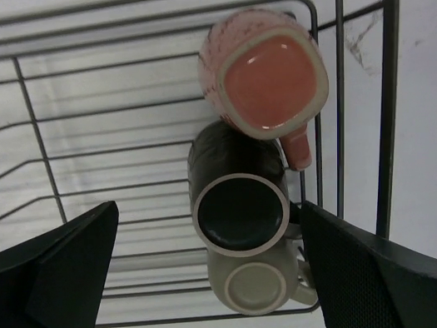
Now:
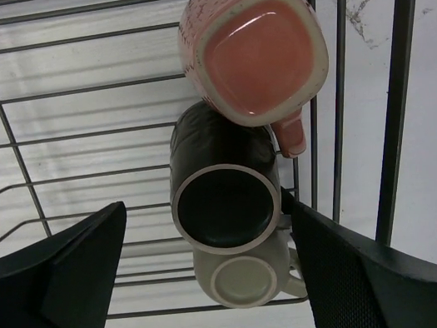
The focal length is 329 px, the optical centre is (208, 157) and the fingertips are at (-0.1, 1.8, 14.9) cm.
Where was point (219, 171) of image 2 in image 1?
[234, 180]
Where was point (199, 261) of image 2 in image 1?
[214, 268]
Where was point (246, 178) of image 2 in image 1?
[258, 186]
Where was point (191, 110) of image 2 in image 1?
[207, 129]
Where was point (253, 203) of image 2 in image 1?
[264, 209]
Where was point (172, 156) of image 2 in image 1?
[191, 170]
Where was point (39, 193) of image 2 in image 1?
[64, 205]
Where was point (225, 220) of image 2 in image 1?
[239, 224]
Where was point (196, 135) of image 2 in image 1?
[213, 150]
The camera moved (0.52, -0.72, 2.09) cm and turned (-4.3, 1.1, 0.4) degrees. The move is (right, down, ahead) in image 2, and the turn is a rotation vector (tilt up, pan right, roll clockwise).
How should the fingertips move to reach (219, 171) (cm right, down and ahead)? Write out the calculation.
In image 1: (234, 180)
Lens distortion: small
With the camera's turn undone = (234, 180) rotated by (4.3, -1.1, -0.4) degrees = (228, 155)
Disparity in y = 155 - 171 = -16 px
Pixels from centre = 155 - 157 = -2 px
Depth = (focal length * move down - pixels from centre * move ahead) / disparity = (329 * (-0.72) - (-2) * 2.09) / (-16) = (-236.88 - (-4.18)) / (-16) = -232.7 / (-16) = 14.5 cm
Right of the camera = (x - centre x) * depth / focal length = (219 - 208) * 14.5 / 329 = 0.5 cm
Down from the camera = (y - centre y) * depth / focal length = (171 - 157) * 14.5 / 329 = 0.6 cm
Offset = (right, down, depth) - fingertips = (0.5, 0.6, 14.5) - (-0.1, 1.8, 14.9) = (0.6, -1.2, -0.4) cm
Between the fingers? maybe
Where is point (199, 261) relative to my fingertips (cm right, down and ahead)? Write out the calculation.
In image 1: (214, 268)
Lens distortion: small
With the camera's turn undone = (214, 268) rotated by (4.3, -1.1, -0.4) degrees = (208, 241)
Disparity in y = 241 - 261 = -20 px
Pixels from centre = 241 - 157 = 84 px
Depth = (focal length * move down - pixels from centre * move ahead) / disparity = (329 * (-0.72) - 84 * 2.09) / (-20) = (-236.88 - 175.56) / (-20) = -412.44 / (-20) = 20.6 cm
Right of the camera = (x - centre x) * depth / focal length = (199 - 208) * 20.6 / 329 = -0.6 cm
Down from the camera = (y - centre y) * depth / focal length = (261 - 157) * 20.6 / 329 = 6.5 cm
Offset = (right, down, depth) - fingertips = (-0.6, 6.5, 20.6) - (-0.1, 1.8, 14.9) = (-0.5, 4.7, 5.7) cm
Between the fingers? no
